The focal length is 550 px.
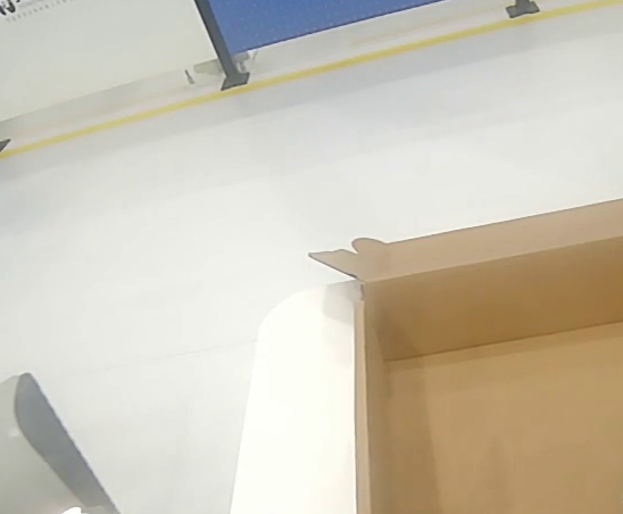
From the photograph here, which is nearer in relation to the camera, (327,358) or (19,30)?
(327,358)

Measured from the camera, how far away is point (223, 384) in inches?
57.22

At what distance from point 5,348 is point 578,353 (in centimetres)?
194.3

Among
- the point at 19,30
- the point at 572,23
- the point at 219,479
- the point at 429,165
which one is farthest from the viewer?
the point at 19,30

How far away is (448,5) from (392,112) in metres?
0.911

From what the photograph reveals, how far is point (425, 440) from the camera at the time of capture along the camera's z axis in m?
0.346

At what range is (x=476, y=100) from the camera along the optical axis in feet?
7.361

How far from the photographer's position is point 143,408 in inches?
58.07

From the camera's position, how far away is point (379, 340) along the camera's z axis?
40.4 cm

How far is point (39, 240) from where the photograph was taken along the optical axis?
2.409m

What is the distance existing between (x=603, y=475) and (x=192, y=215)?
6.629 feet

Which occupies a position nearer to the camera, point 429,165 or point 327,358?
point 327,358

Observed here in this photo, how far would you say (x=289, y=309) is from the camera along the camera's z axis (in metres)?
0.493

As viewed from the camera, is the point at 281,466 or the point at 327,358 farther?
the point at 327,358

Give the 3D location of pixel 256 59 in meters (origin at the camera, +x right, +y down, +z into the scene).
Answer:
(-0.280, -1.029, 3.239)

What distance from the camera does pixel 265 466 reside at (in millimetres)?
372

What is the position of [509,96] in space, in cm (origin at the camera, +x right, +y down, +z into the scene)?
(77.0, -62.4, 219.8)

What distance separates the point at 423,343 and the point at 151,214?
2.020 meters

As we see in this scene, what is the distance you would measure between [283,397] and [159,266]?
1648 mm

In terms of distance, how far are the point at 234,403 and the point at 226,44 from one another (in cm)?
220.7

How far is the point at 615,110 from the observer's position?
1906 mm

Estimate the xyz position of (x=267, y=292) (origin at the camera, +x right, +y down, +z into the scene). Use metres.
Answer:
(-0.131, 0.109, 1.698)

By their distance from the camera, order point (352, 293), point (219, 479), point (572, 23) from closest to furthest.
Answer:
point (352, 293) < point (219, 479) < point (572, 23)
